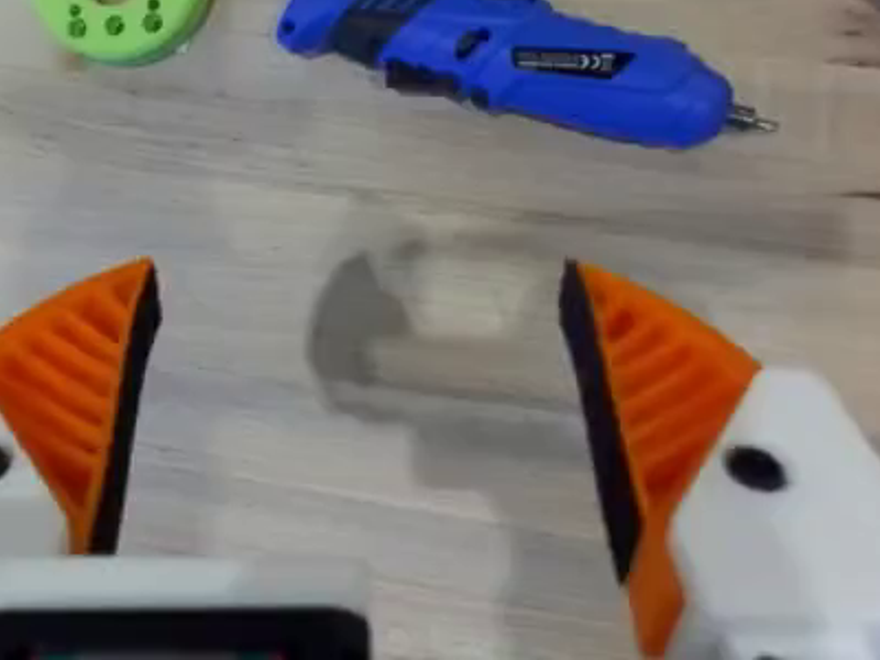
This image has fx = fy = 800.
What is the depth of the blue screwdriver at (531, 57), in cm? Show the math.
Actual span ≈ 22.1 cm
Edges: (289, 0), (753, 110)
Span in pixels = √((753 - 289)² + (110 - 0)²) = 477 px
Distance = focal length × actual span / span in pixels = 800 × 22.1 / 477 = 37.1 cm
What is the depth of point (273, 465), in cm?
40.1
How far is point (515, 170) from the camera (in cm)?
38.8
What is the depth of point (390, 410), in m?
0.39
